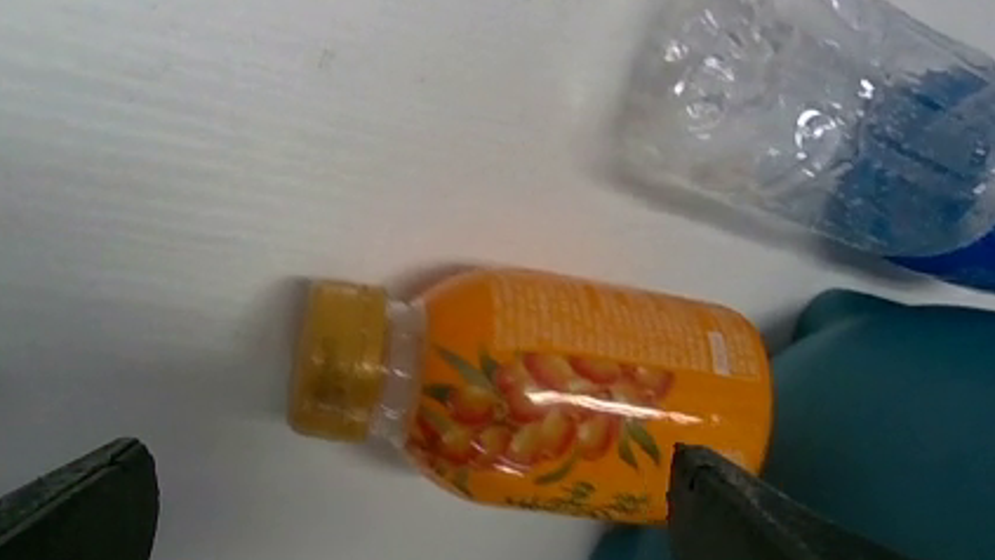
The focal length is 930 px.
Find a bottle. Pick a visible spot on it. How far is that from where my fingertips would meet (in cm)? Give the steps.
Where the fingertips would meet: pixel (407, 463), depth ≈ 14.9 cm
Bottle: pixel (539, 391), depth ≈ 21.5 cm
Forward = object depth - fingertip depth = 21.5 - 14.9 = 6.6 cm
Right of the fingertips ≈ 2.8 cm
Down from the fingertips ≈ -0.9 cm
Total distance = sqrt(forward^2 + right^2 + down^2) = sqrt(6.6^2 + 2.8^2 + (-0.9)^2) = 7.2 cm
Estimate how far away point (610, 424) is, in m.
0.219
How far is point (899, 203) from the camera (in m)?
0.247
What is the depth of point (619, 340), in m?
0.224
